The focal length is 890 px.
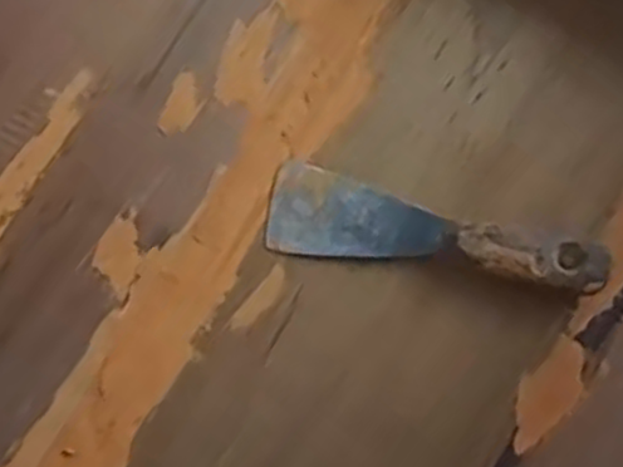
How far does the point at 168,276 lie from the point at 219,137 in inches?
3.03

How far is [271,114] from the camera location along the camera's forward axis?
1.516 ft

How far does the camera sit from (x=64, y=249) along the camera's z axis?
0.46m

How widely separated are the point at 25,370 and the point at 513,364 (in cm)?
24.4

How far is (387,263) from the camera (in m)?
0.45

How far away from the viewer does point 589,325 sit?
1.465 ft

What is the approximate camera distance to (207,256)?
44.8cm

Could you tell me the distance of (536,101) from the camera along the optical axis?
463 millimetres

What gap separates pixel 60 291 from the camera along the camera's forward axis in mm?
454

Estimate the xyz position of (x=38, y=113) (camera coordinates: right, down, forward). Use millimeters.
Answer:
(-142, -63, 459)

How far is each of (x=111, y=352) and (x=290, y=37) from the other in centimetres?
18.8

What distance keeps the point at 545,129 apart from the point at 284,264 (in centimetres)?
15.0

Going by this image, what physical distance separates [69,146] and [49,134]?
0.039 feet

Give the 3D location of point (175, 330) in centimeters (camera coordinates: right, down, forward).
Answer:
(-6.8, 4.9, 44.2)

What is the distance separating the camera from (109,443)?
0.43 metres

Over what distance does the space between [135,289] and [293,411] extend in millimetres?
100

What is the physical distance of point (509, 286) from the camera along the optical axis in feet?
1.46

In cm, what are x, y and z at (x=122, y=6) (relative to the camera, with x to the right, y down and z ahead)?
(-10.0, -12.0, 46.8)
